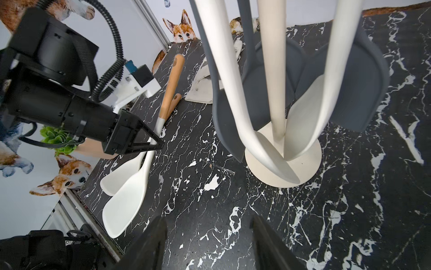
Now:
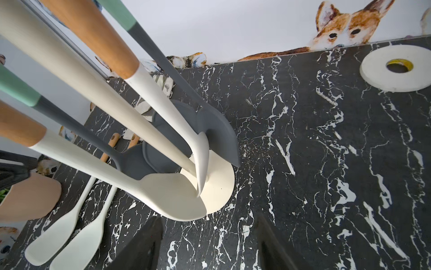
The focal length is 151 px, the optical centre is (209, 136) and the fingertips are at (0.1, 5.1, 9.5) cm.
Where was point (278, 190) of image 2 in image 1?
[391, 179]
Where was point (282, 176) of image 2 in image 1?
[400, 162]
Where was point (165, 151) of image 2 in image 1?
[274, 96]
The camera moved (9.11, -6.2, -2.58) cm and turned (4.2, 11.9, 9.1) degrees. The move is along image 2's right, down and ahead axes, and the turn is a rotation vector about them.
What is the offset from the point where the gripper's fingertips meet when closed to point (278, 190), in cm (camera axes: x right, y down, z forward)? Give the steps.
In image 1: (391, 179)
Lens distortion: small
Corrected for the turn = (391, 179) rotated by (-4.2, -11.9, -9.1) degrees = (335, 160)
Parallax in x = 335 − 278 = 57 px
Pixels from centre = 335 − 209 = 126 px
Depth = (focal length × move right − pixels from centre × move ahead) / parallax = (151 × 9.11 − 126 × (-2.58)) / 57 = (1375.61 − (-325.08)) / 57 = 1700.69 / 57 = 29.8 cm
Right of the camera ≈ 13.7 cm
Down from the camera ≈ 10.0 cm
From the fingertips = (right, down, depth) − fingertips = (13.7, 10.0, 29.8) − (0.1, 5.1, 9.5) = (13.6, 4.9, 20.3) cm
Between the fingers? no
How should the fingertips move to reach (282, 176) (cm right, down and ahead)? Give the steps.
In image 1: (400, 162)
Lens distortion: small
Corrected for the turn = (400, 162) rotated by (-4.2, -11.9, -9.1) degrees = (338, 145)
Parallax in x = 338 − 282 = 56 px
Pixels from centre = 338 − 209 = 129 px
Depth = (focal length × move right − pixels from centre × move ahead) / parallax = (151 × 9.11 − 129 × (-2.58)) / 56 = (1375.61 − (-332.82)) / 56 = 1708.43 / 56 = 30.5 cm
Right of the camera ≈ 14.9 cm
Down from the camera ≈ 7.4 cm
From the fingertips = (right, down, depth) − fingertips = (14.9, 7.4, 30.5) − (0.1, 5.1, 9.5) = (14.8, 2.3, 21.0) cm
Between the fingers? no
